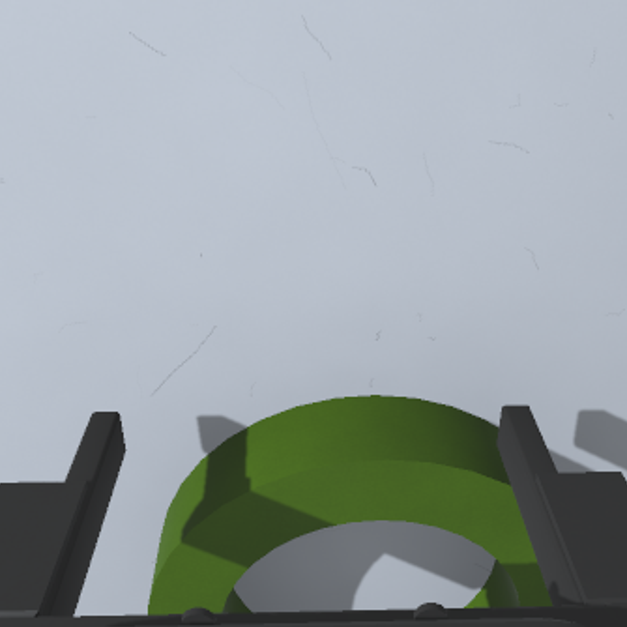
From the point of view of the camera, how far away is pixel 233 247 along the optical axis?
0.550ft

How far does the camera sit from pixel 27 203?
0.529ft

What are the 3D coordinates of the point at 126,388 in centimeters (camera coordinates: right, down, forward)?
(-4.4, 1.8, 18.4)

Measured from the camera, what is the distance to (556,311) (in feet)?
0.584

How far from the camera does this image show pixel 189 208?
0.163 metres

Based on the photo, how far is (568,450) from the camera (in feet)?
0.651

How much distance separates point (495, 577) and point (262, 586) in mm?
66

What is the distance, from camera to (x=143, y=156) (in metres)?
0.157

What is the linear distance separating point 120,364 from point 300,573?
83mm

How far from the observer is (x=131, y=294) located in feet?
0.565

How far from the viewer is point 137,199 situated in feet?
0.530

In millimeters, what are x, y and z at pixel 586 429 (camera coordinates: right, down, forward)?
(69, 29, 195)

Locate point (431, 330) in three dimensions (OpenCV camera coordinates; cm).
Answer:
(2.7, 0.4, 17.9)

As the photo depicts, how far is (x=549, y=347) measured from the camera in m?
0.183
